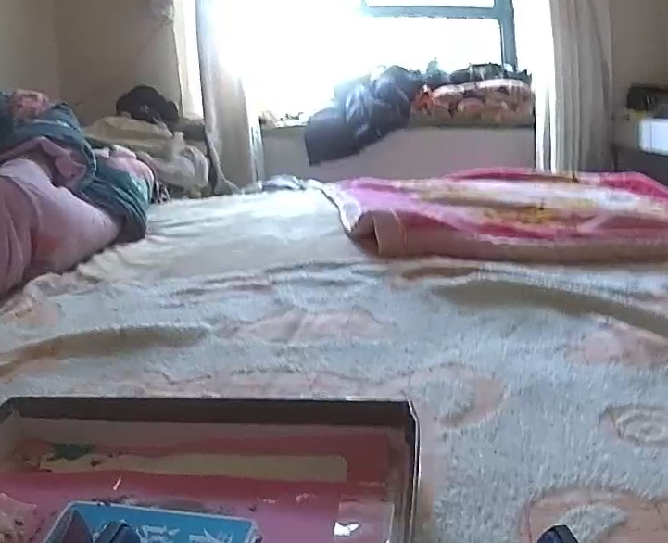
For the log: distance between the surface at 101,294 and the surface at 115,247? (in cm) 43 cm
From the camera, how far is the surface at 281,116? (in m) 3.00 m from the camera.
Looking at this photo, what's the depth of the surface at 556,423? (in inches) Depth: 14 in.
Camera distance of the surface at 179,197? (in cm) I'd estimate 232 cm.
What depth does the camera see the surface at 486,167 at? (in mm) It's roughly 2809 mm from the lens.
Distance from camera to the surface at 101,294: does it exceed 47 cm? yes
